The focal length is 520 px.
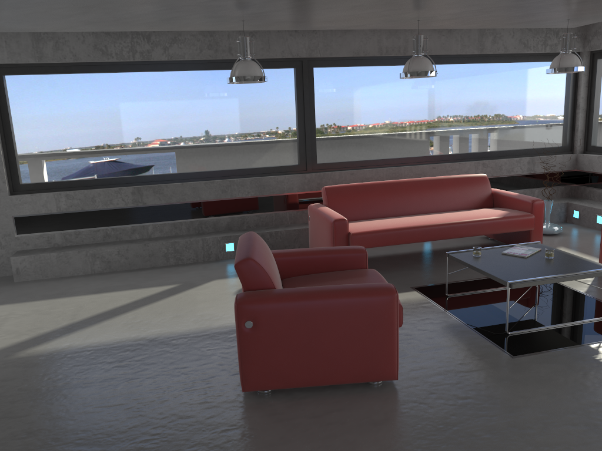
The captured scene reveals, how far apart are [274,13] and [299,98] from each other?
227cm

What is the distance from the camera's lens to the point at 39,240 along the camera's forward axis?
6.31 meters

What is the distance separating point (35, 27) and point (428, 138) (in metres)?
5.07

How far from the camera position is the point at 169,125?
6.56 meters

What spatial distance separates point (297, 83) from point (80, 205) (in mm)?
3125

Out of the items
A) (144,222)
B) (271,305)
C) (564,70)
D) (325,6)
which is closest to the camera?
(271,305)

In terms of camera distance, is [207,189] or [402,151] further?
[402,151]

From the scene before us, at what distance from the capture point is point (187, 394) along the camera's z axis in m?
3.42

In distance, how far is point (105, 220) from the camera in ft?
21.2

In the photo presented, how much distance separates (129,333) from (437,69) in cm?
539

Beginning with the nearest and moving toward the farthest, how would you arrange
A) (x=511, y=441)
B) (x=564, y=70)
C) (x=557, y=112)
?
(x=511, y=441), (x=564, y=70), (x=557, y=112)

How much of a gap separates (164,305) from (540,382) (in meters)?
3.36

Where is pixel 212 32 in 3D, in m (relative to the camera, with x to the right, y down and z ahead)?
(-1.07, -2.35, 6.32)

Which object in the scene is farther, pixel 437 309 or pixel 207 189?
pixel 207 189

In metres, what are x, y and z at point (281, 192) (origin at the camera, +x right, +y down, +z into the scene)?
(-0.26, -0.44, 6.93)

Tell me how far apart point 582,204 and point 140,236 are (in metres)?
6.16

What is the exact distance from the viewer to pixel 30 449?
2.92 meters

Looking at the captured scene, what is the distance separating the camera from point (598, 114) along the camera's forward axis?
304 inches

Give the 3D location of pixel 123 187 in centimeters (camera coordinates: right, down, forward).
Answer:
(-221, -48, 649)

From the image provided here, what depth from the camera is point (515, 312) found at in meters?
4.53

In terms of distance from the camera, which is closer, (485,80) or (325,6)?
(325,6)

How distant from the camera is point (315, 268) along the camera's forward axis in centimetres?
423

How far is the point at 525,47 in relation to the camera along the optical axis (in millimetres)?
7392
